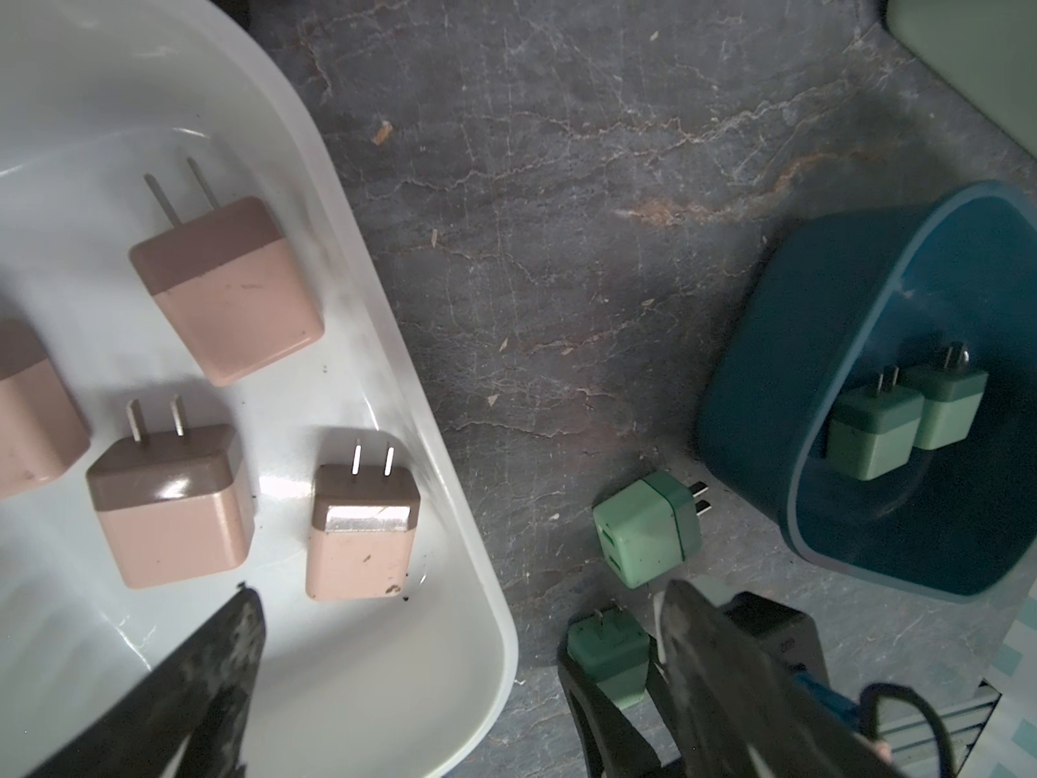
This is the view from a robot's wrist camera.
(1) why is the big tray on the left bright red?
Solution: it isn't red, the big tray on the left is white.
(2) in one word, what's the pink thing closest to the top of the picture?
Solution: charger
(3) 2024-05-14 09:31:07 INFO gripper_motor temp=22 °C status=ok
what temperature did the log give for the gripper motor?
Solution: the log gave the gripper motor temperature as 22 °C.
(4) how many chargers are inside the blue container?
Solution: two
(5) open gripper how much for the loose mint-green plug at (643, 531)? I need it in m. Leave out the unit.
Solution: 0.054
